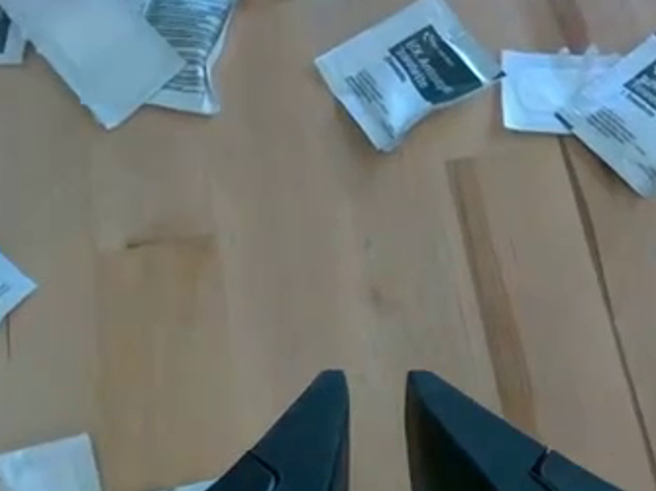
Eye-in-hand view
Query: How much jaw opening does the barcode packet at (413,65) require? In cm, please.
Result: ~5.7 cm
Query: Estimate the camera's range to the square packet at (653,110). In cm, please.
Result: ~23.4 cm
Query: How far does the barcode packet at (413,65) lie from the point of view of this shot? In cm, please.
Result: ~24.5 cm
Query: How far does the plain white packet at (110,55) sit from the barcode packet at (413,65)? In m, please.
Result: ~0.118 m
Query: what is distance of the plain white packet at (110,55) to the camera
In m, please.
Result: ~0.249 m
